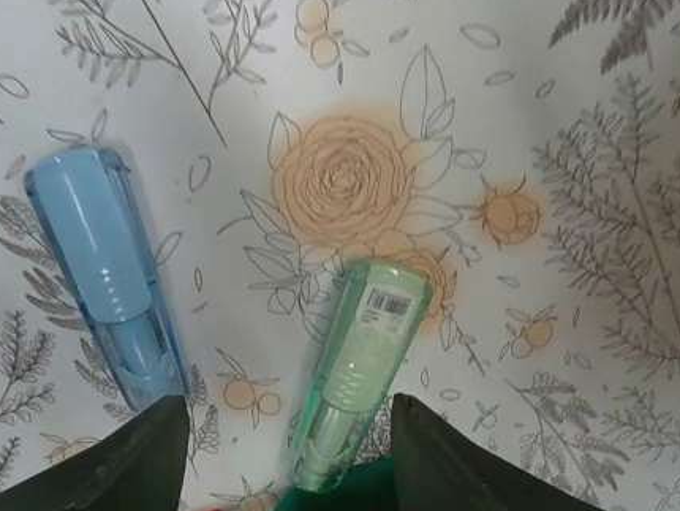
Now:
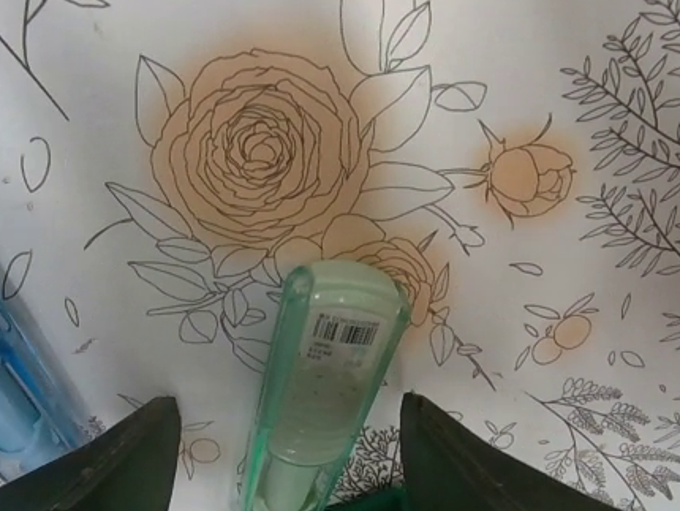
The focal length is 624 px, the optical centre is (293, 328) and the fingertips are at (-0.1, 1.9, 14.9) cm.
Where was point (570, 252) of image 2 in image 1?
[537, 272]
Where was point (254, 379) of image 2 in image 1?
[314, 346]
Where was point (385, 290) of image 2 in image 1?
[416, 278]
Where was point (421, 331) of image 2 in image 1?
[434, 321]
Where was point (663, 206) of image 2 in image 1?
[598, 246]
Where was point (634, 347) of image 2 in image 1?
[583, 351]
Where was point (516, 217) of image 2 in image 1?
[502, 243]
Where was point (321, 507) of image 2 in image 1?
[351, 459]
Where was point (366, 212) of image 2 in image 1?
[404, 229]
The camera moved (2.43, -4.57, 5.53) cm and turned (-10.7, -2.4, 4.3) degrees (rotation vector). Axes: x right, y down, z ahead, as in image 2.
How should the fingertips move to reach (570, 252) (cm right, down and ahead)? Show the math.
Match in image 1: (537, 272)
Lens distortion: small
Corrected for the turn = (537, 272) rotated by (10.7, 2.4, -4.3) degrees = (568, 128)
Disparity in y = 128 - 252 = -124 px
Pixels from centre = 128 - 328 = -200 px
Depth = (focal length * move down - pixels from centre * move ahead) / disparity = (624 * (-4.57) - (-200) * 5.53) / (-124) = (-2851.68 - (-1106)) / (-124) = -1745.68 / (-124) = 14.1 cm
Right of the camera = (x - centre x) * depth / focal length = (570 - 293) * 14.1 / 624 = 6.3 cm
Down from the camera = (y - centre y) * depth / focal length = (252 - 328) * 14.1 / 624 = -1.7 cm
Offset = (right, down, depth) - fingertips = (6.3, -1.7, 14.1) - (-0.1, 1.9, 14.9) = (6.4, -3.6, -0.8) cm
Between the fingers? no
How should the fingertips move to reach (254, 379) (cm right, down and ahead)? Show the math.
Match in image 1: (314, 346)
Lens distortion: small
Corrected for the turn = (314, 346) rotated by (10.7, 2.4, -4.3) degrees = (338, 226)
Disparity in y = 226 - 379 = -153 px
Pixels from centre = 226 - 328 = -102 px
Depth = (focal length * move down - pixels from centre * move ahead) / disparity = (624 * (-4.57) - (-102) * 5.53) / (-153) = (-2851.68 - (-564.06)) / (-153) = -2287.62 / (-153) = 15.0 cm
Right of the camera = (x - centre x) * depth / focal length = (254 - 293) * 15.0 / 624 = -0.9 cm
Down from the camera = (y - centre y) * depth / focal length = (379 - 328) * 15.0 / 624 = 1.2 cm
Offset = (right, down, depth) - fingertips = (-0.9, 1.2, 15.0) - (-0.1, 1.9, 14.9) = (-0.8, -0.7, 0.1) cm
Between the fingers? maybe
